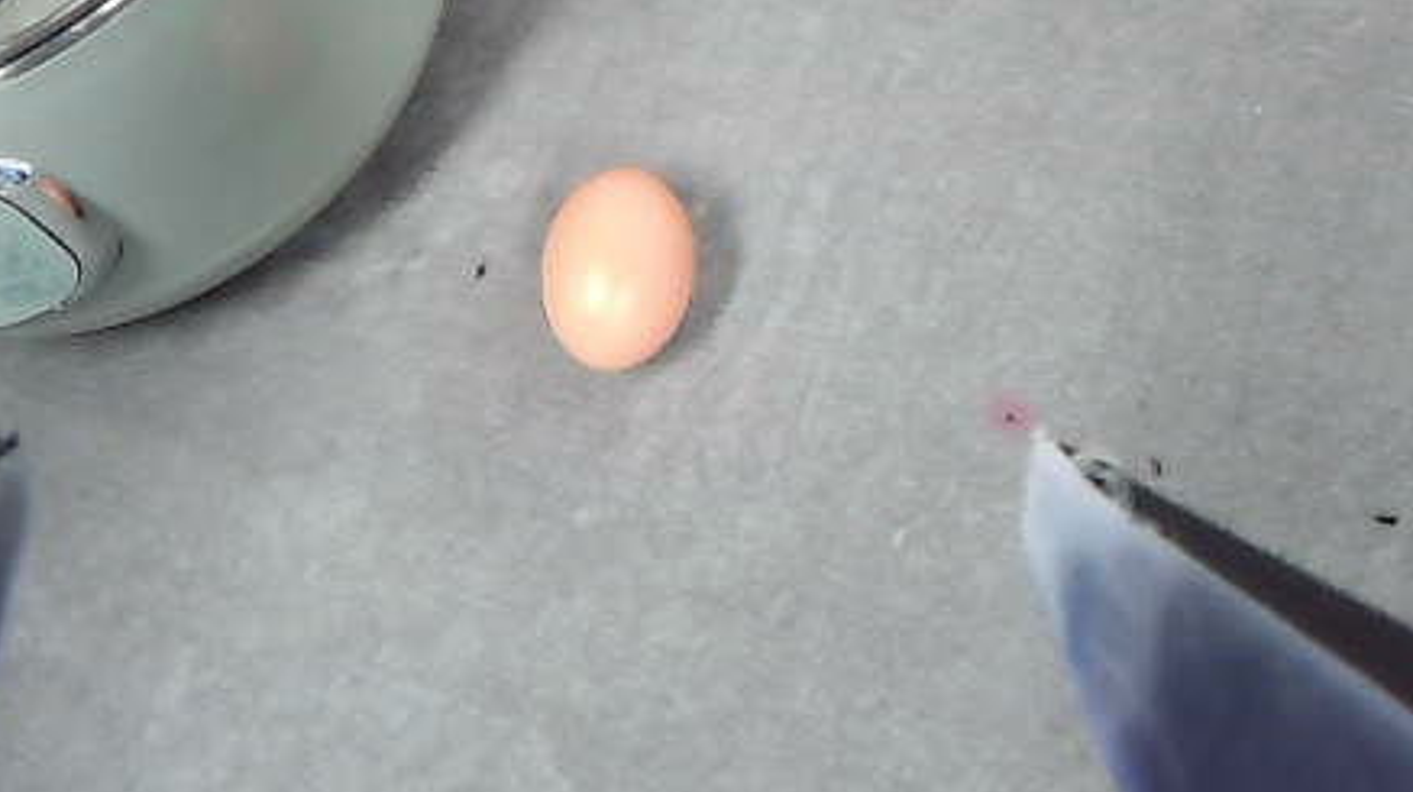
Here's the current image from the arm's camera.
1. I'm trying to figure out the layout here. Is the egg on the left or the right of the pot at <150, 117> in the photo?
Right
2. In this photo, would you say the egg is down or up from the pot at <150, 117>?
Down
3. With an aperture of 71mm, is the gripper wide enough for the egg?
Yes
